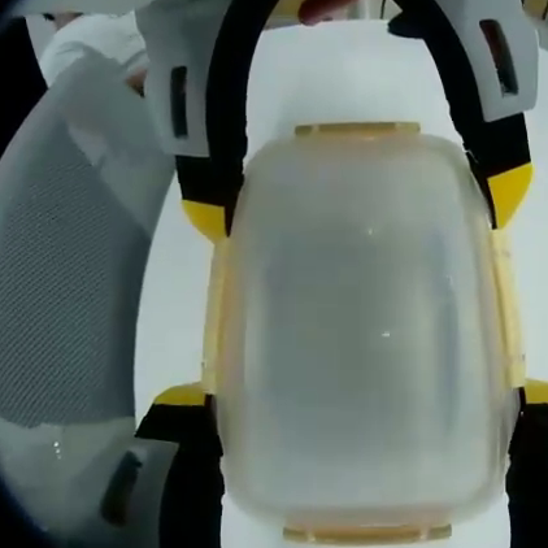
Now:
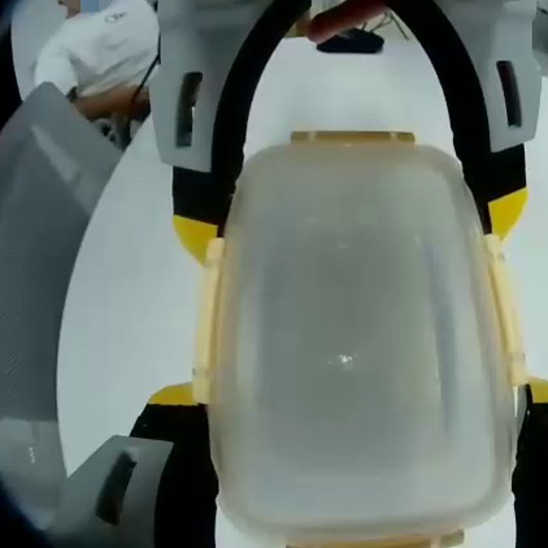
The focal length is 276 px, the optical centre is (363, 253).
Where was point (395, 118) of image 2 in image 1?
hidden
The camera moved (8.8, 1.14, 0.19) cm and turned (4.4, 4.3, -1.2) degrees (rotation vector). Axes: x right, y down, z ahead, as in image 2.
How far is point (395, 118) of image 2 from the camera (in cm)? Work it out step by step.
Match in image 1: hidden, so can't triangulate
Depth ≈ 25.2 cm
